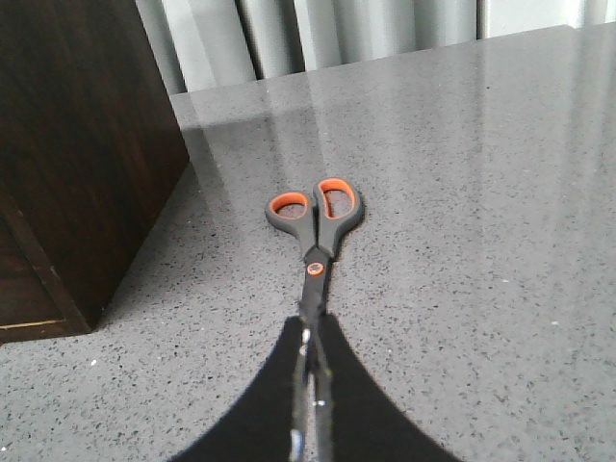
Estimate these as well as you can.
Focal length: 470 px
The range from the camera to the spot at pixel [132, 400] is 26.0 centimeters.
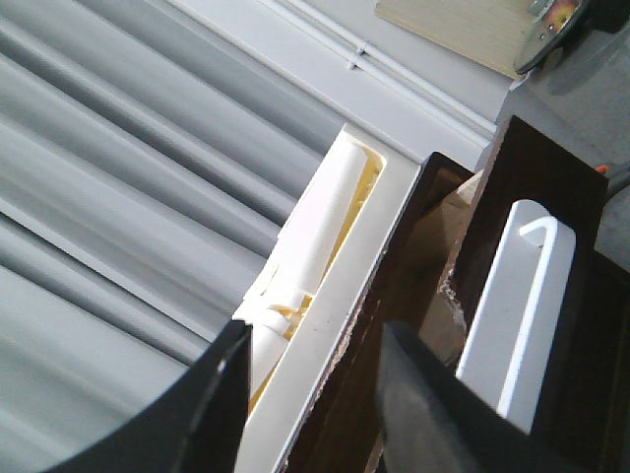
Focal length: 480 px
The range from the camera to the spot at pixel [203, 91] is 101.4 centimeters.
